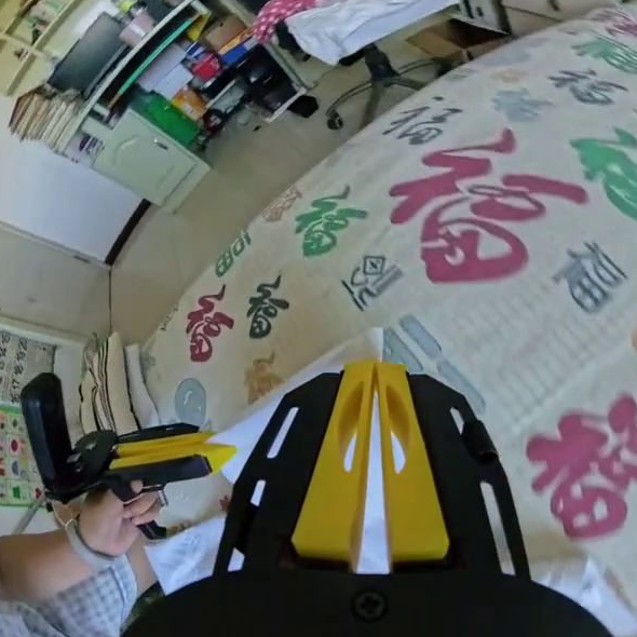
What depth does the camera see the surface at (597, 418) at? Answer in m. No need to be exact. About 0.14m.
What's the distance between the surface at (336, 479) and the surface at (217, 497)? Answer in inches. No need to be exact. Just about 13in.
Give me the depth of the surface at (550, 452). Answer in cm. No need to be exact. I'd say 16cm.
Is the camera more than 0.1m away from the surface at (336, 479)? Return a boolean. False
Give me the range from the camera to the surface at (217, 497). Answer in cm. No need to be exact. 31cm or so.
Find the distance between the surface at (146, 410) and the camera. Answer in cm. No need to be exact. 45cm, roughly.
